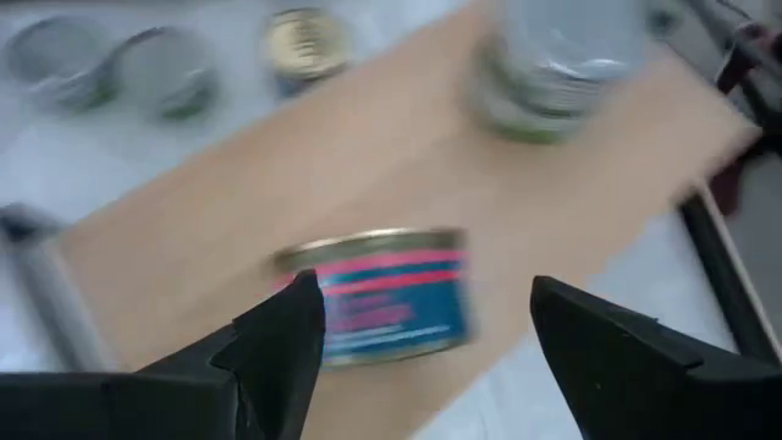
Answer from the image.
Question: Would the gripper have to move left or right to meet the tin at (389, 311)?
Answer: Left.

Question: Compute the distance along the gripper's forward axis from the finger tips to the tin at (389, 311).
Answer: 1.9 in.

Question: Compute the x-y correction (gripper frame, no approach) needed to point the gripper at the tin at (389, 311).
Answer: 0.6 in left / 1.5 in down.

